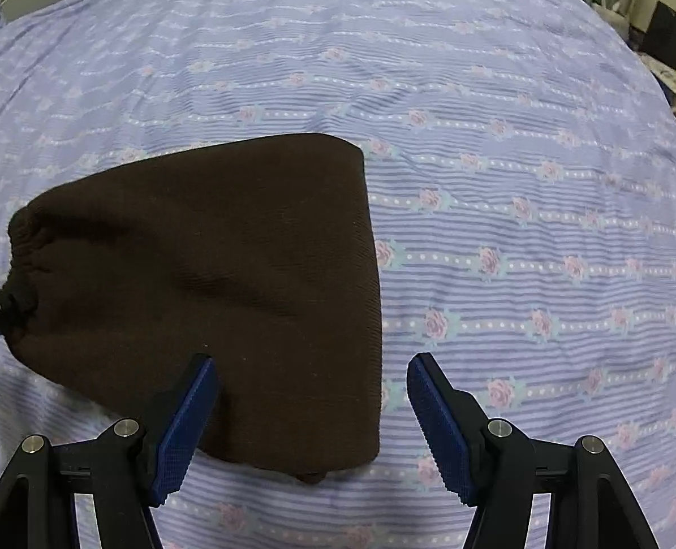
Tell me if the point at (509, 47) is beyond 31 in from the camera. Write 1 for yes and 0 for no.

0

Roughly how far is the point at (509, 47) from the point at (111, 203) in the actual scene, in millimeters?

The 3D distance between the point at (509, 47) and the point at (111, 203) comes to 508 mm.

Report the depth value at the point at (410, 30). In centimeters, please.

The point at (410, 30) sits 37.6 cm from the camera.

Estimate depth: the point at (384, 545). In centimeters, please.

Looking through the camera, the point at (384, 545) is about 17.7 cm away.

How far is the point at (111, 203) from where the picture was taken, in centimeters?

Along the camera's viewing axis, the point at (111, 203) is 17.7 cm out.

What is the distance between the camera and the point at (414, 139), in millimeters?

In camera coordinates, the point at (414, 139) has a depth of 303 mm.

